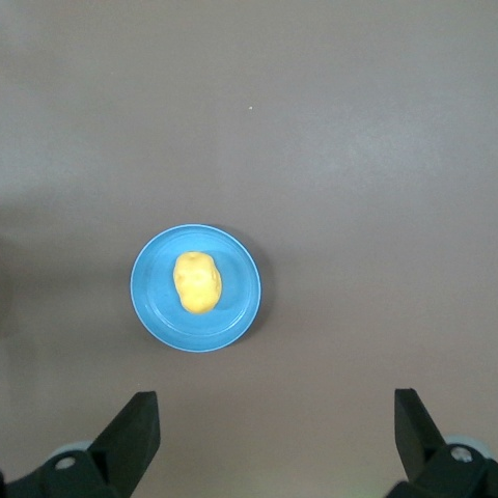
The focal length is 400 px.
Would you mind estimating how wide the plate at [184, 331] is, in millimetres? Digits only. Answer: 197
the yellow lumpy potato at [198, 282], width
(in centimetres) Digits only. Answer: 6.8
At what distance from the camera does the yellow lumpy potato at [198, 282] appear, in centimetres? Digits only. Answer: 57.8
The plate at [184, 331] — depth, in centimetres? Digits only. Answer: 62.4
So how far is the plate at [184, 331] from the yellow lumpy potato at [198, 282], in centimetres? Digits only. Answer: 9.9
